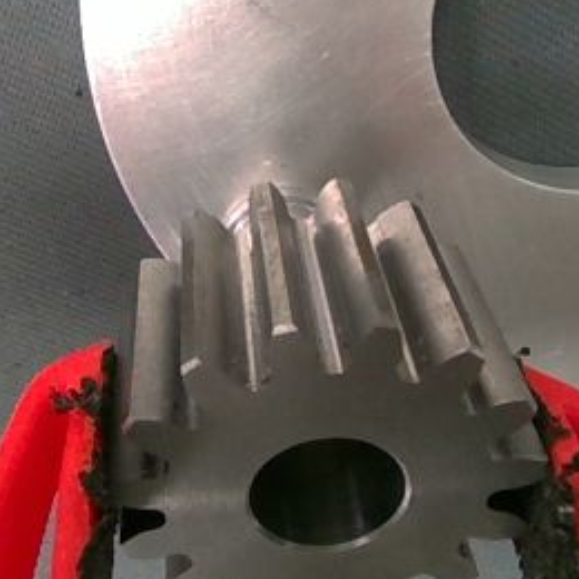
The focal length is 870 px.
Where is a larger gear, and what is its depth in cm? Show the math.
Location: (326, 401)
Endpoints: (122, 411), (533, 398)
Span in pixels = √((533 − 122)² + (411 − 398)²) = 411 px
Physical span ≈ 3.7 cm
Distance = focal length × physical span / span in pixels = 870 × 3.7 / 411 = 7.8 cm
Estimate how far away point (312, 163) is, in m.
0.119
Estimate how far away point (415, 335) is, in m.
0.081
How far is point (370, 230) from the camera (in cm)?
9.9
